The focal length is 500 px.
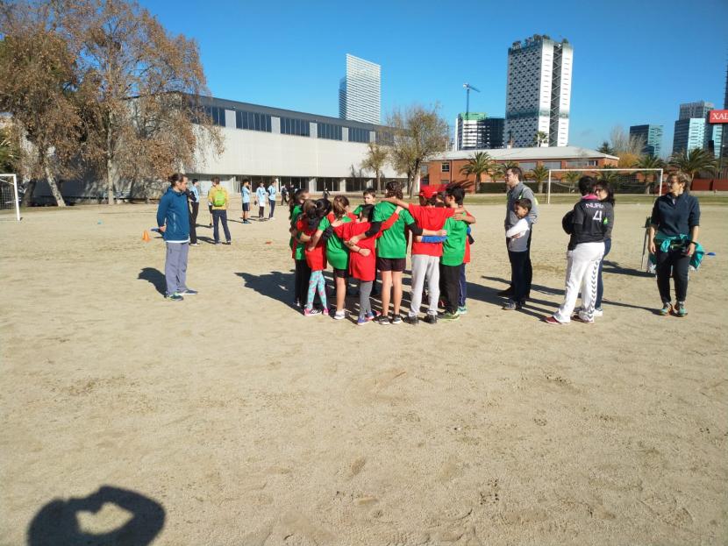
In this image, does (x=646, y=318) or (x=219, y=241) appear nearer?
(x=646, y=318)

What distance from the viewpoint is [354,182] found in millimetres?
71750

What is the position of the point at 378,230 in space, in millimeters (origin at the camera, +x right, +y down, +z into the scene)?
(179, -521, 6203)

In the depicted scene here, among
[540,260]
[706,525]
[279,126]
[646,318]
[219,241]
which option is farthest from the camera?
[279,126]

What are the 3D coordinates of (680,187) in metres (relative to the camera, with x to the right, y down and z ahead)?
(4.21, -1.13, 6.67)

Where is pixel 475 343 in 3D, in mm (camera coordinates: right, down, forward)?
(1316, 826, 5895)

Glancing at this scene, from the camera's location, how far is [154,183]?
47562mm

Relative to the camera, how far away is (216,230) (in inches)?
574

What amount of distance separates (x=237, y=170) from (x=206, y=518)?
183 ft

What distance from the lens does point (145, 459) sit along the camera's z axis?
3.45 meters

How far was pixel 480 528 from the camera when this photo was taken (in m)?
2.81

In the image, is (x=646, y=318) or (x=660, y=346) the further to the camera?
(x=646, y=318)

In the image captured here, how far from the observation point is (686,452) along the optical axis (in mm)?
3527

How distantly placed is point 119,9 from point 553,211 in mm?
32838

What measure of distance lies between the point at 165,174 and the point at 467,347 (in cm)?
3660

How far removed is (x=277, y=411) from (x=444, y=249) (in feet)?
11.0

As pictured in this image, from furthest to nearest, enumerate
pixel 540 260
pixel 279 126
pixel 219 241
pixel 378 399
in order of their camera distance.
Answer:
pixel 279 126 > pixel 219 241 > pixel 540 260 > pixel 378 399

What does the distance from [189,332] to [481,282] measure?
215 inches

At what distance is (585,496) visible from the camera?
306cm

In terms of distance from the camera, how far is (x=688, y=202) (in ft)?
21.9

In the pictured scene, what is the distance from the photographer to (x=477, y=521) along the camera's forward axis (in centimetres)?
286

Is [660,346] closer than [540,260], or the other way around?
[660,346]

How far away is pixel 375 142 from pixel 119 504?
7003cm
